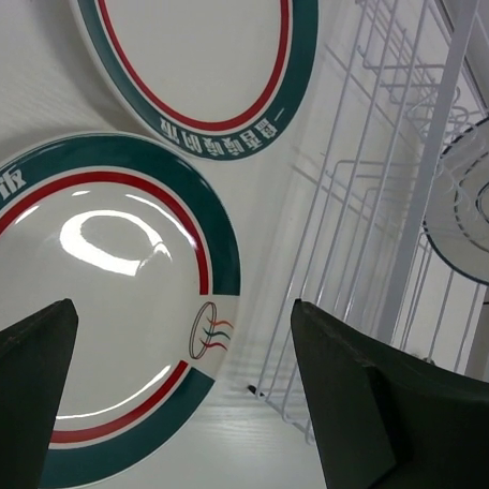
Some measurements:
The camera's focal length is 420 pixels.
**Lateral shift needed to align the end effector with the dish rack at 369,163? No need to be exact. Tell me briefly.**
Probably 18cm to the right.

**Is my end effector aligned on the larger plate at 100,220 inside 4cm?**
No

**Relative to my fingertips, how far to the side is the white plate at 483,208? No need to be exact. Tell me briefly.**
From here, 31cm to the right.

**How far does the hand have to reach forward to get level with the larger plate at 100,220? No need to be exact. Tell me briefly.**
Close to 9cm.

